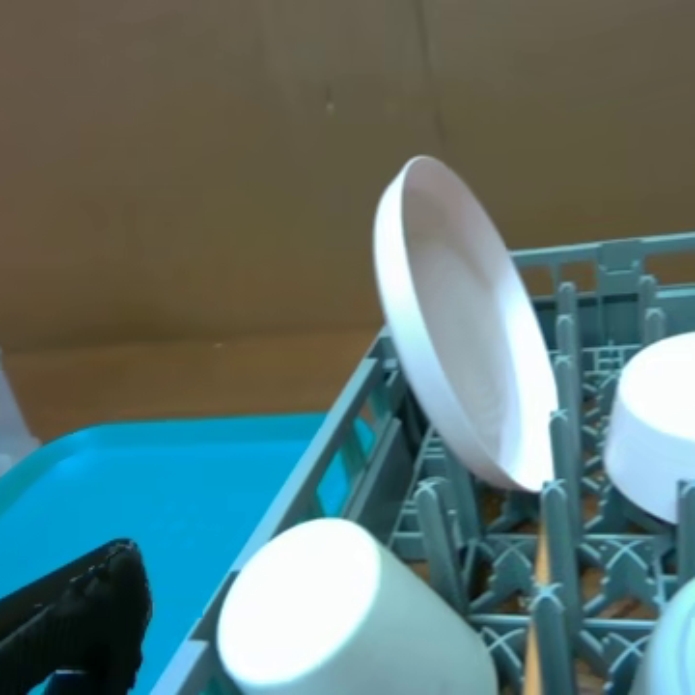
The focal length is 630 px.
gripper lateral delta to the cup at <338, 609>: left by 0.031 metres
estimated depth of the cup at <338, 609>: 0.179 metres
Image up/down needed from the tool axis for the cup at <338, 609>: down
